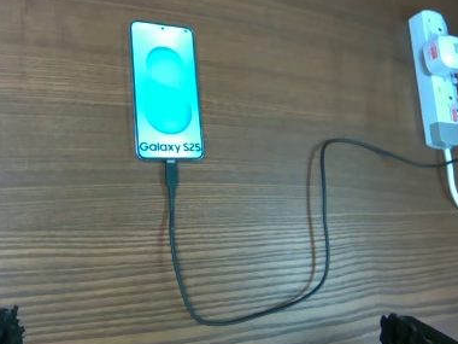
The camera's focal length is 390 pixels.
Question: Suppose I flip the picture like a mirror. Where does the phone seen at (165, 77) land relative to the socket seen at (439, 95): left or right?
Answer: Right.

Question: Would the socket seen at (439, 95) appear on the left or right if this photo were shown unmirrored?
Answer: Right.

